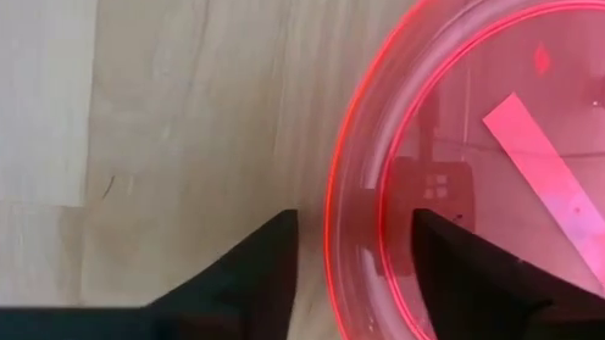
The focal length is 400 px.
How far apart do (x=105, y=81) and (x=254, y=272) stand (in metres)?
0.063

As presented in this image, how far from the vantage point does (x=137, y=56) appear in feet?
0.323

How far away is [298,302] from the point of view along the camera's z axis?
0.109 meters

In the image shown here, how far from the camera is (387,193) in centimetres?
10.6

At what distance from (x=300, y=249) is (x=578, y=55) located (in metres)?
0.094

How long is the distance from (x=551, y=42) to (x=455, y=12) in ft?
0.095

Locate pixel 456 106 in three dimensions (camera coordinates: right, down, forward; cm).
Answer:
(4.2, -1.7, 10.4)

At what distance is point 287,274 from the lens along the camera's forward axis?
0.290 ft

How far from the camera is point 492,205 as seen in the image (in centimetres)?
10.9

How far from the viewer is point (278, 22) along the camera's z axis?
10.1 centimetres

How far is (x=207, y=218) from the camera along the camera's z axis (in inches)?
4.13

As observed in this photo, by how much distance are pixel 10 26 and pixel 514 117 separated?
0.130 m

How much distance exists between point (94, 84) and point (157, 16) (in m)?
0.023

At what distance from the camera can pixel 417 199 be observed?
10.7 centimetres

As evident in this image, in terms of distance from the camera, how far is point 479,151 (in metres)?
0.107

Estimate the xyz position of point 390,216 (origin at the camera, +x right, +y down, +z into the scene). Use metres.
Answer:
(0.024, 0.013, 0.107)

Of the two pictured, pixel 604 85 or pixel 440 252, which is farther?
pixel 604 85

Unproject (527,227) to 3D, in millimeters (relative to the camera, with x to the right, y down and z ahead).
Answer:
(65, 17, 110)

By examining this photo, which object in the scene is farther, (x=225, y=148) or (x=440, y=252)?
(x=225, y=148)
